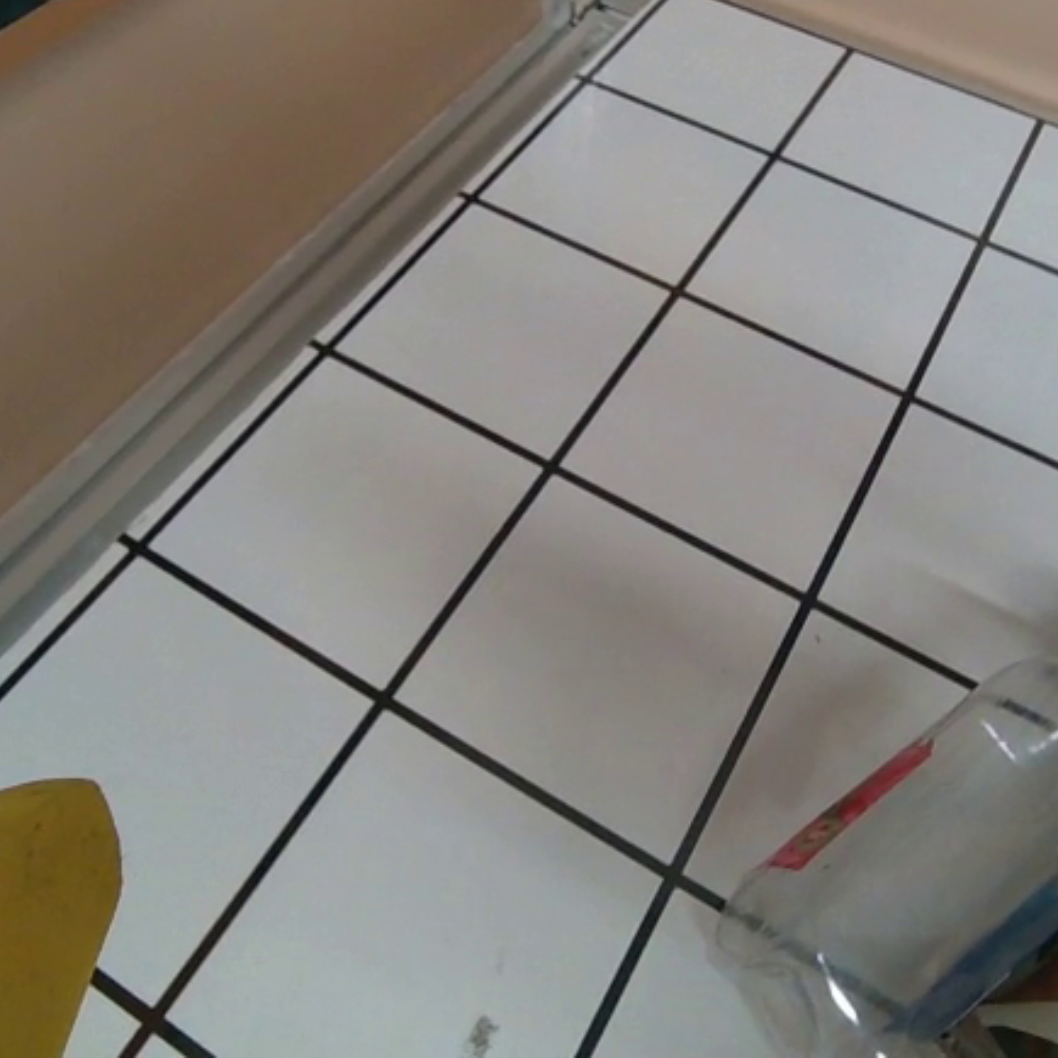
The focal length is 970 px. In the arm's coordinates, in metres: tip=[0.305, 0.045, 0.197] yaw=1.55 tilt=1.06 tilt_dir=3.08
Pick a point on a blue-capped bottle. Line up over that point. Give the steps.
Blue-capped bottle: pixel (947, 864)
Where the gripper would land: (526, 1012)
Gap right in the image ≈ 0.101 m
Gap up in the image ≈ 0.030 m
Image right, in the arm's axes = (cos(yaw), sin(yaw)) = (cos(1.55), sin(1.55)) = (0.021, 1.000)
Image up, in the arm's axes = (-sin(yaw), cos(yaw)) = (-1.000, 0.021)
Move = gap right × image right + gap up × image up = 0.101 × (0.021, 1.000) + 0.030 × (-1.000, 0.021) = (-0.028, 0.102) m
Target = tip + move = (0.305, 0.045) + (-0.028, 0.102) = (0.277, 0.147) m
Distance to move = √((-0.028)² + 0.102²) = 0.106 m
Already lined up (within 0.02 m)? 0.106 ≥ 0.02, so no
